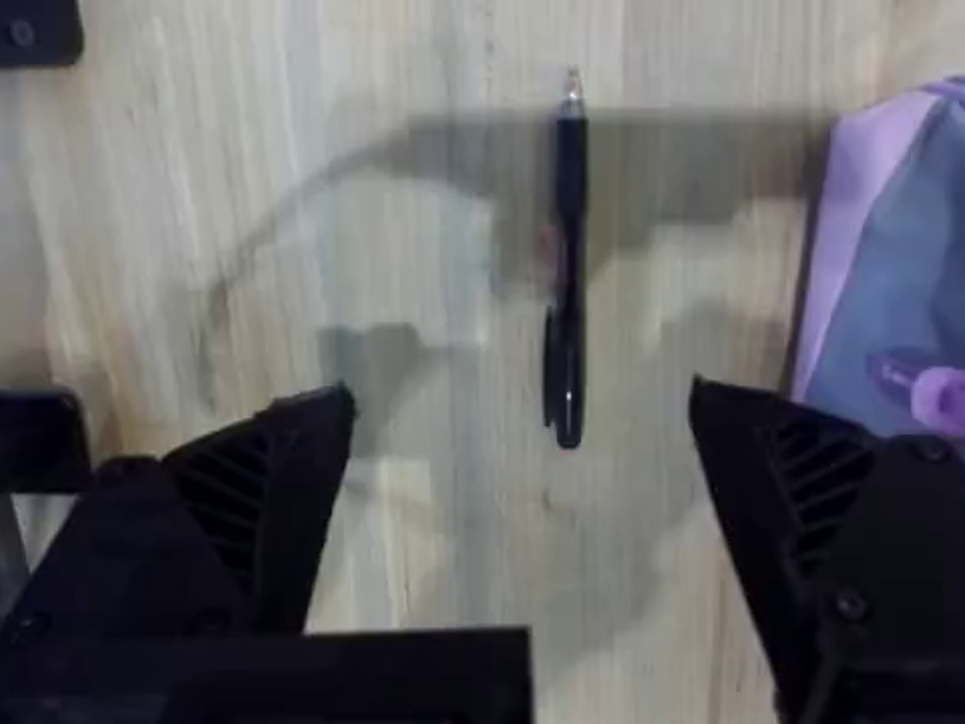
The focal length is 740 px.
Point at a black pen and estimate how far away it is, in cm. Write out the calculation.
Pixel: (563, 322)
Edge pixels: (563, 447), (567, 79)
Size in pixels = √((567 − 563)² + (447 − 79)²) = 368 px
Real size ≈ 14.0 cm
Distance from the camera = focal length × real size / size in pixels = 740 × 14.0 / 368 = 28.2 cm
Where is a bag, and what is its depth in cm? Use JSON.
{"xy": [947, 350], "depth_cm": 21.3}
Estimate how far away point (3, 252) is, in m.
0.293
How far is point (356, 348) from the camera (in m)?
0.298
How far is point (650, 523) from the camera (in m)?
0.314
